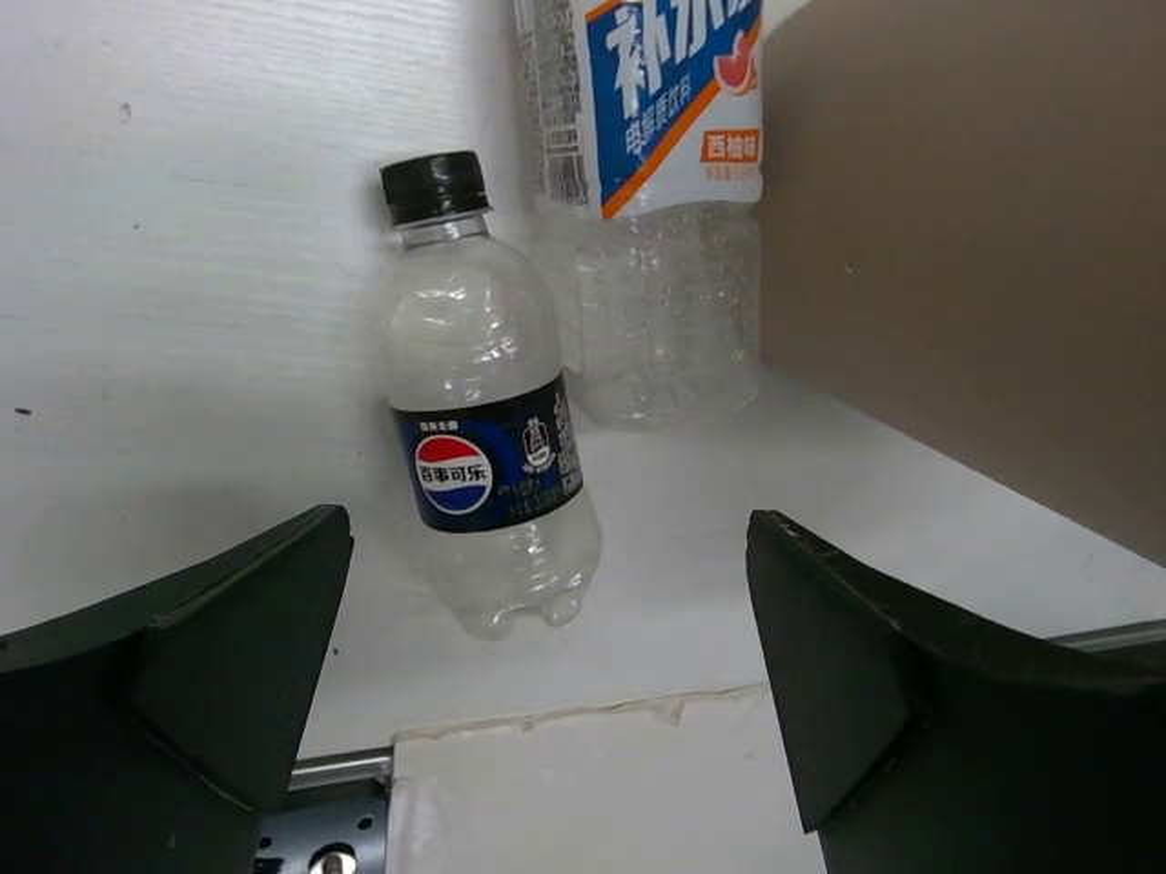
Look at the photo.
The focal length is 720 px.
How wide should I open the fingers to get around the dark label at (492, 465), in cm? 5.4
